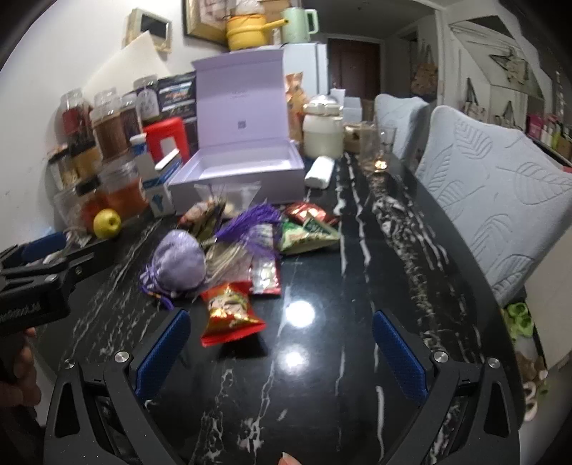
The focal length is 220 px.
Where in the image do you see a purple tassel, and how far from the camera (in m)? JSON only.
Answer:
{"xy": [250, 224], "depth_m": 0.228}

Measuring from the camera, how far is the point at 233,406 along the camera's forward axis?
13.1cm

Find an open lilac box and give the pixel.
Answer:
(243, 168)

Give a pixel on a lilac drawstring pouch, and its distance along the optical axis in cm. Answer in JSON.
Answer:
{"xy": [181, 259], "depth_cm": 20.4}

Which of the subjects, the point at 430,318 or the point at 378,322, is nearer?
the point at 378,322

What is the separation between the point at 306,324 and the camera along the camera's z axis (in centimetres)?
18.7

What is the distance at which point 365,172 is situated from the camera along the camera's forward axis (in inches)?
17.76

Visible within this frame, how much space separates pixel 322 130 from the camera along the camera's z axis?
44.2 centimetres

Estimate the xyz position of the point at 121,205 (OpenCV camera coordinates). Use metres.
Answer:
(-0.281, -0.069, 0.309)

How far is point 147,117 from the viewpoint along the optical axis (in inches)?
13.60

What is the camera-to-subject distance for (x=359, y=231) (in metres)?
0.286

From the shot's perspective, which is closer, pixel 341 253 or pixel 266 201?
pixel 341 253

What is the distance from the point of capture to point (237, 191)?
30.1 centimetres

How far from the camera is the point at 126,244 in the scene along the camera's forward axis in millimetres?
294

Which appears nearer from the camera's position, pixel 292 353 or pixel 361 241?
pixel 292 353

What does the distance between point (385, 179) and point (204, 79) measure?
50.4 cm

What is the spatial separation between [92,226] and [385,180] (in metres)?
0.608

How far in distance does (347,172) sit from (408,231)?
0.220 meters

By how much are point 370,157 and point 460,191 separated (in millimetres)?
219

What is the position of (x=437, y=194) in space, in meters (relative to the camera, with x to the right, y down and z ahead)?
(0.362, -0.115, 0.410)
